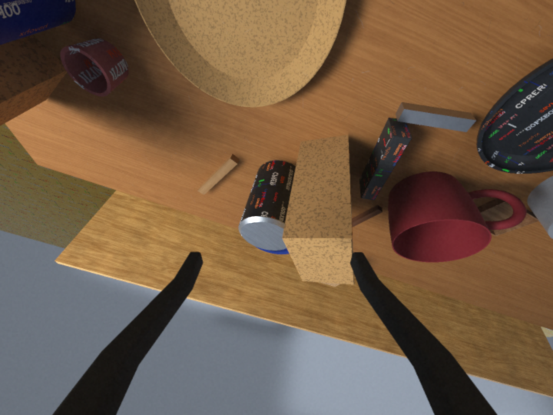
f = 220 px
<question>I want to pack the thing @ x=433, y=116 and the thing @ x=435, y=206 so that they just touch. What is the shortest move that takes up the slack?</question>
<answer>0.063 m.</answer>
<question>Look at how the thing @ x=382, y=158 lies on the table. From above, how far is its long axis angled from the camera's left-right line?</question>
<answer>88 degrees.</answer>
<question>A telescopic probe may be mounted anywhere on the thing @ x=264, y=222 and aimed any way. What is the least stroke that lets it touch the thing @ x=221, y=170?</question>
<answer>0.032 m.</answer>
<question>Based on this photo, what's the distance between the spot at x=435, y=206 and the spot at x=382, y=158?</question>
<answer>0.081 m.</answer>
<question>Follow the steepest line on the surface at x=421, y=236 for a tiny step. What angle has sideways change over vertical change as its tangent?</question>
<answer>3 degrees.</answer>
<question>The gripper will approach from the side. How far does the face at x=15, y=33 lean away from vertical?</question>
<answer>1 degree.</answer>
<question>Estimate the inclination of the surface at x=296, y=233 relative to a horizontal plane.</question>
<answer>90 degrees.</answer>
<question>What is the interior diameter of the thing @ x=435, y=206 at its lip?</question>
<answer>0.096 m.</answer>
